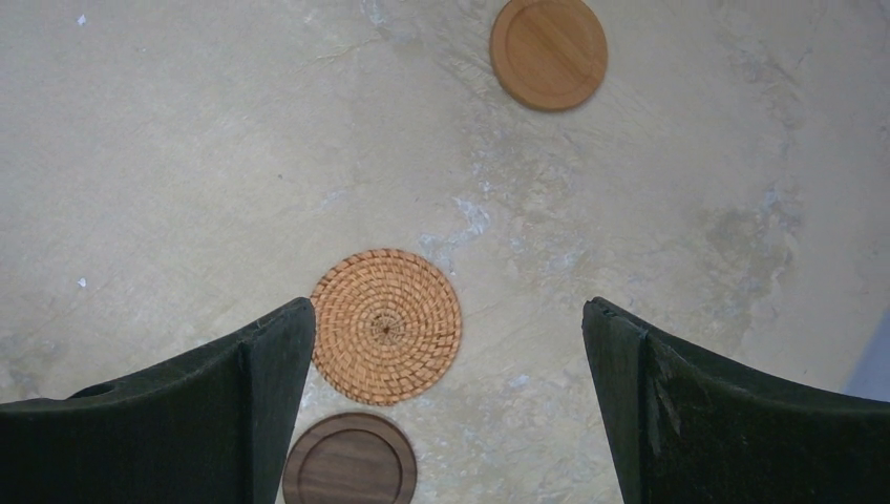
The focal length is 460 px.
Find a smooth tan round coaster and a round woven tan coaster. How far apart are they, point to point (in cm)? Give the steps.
Smooth tan round coaster: pixel (548, 37), depth: about 33.3 cm
Round woven tan coaster: pixel (384, 298), depth: about 31.4 cm
Gap in the image plane: about 22.3 cm
Depth gap = 33.3 - 31.4 = 1.9 cm
Straight-line distance = sqrt(gap in the image plane^2 + depth gap^2) = sqrt(22.3^2 + 1.9^2) = 22.4 cm
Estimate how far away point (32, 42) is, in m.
0.28
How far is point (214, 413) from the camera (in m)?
0.09
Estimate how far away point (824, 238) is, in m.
0.38
